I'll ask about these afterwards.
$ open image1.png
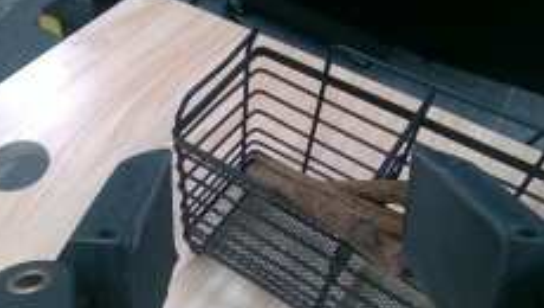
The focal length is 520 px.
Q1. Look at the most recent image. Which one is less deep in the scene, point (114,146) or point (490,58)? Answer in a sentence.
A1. Of point (114,146) and point (490,58), nearest the camera position is point (114,146).

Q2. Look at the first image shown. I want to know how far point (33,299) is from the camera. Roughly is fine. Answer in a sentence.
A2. The distance from the camera to point (33,299) is 60 mm.

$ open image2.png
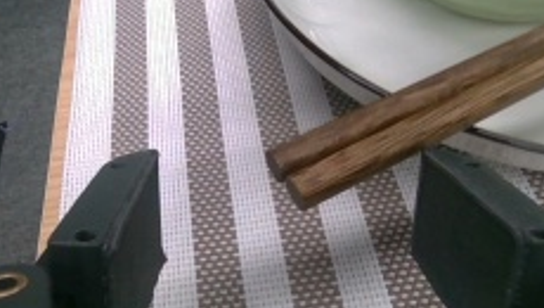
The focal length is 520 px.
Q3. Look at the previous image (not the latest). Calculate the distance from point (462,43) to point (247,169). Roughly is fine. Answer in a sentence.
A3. Measured in 3D, the distance from point (462,43) to point (247,169) is 964 mm.

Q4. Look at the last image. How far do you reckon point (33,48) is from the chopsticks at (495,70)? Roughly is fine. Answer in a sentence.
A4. Measured in 3D, the distance from point (33,48) to the chopsticks at (495,70) is 1155 mm.

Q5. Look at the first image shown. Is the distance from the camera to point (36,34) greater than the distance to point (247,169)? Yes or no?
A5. Yes.

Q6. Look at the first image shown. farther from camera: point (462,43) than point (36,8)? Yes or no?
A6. No.

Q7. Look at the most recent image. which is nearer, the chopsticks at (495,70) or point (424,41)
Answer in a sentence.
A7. Checking the chopsticks at (495,70) against point (424,41), the one with less depth is the chopsticks at (495,70).

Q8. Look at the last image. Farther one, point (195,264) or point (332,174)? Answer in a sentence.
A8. Depth comparison of point (195,264) and point (332,174): the farther is point (195,264).

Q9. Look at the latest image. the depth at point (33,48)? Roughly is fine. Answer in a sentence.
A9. The distance from the camera to point (33,48) comes out to 1086 mm.

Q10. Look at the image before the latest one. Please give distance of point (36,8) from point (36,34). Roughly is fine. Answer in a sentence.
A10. As the crow flies, point (36,8) to point (36,34) is 130 mm.

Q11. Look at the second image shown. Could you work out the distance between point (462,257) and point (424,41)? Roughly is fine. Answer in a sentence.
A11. The estimated distance from point (424,41) to point (462,257) is 97 mm.

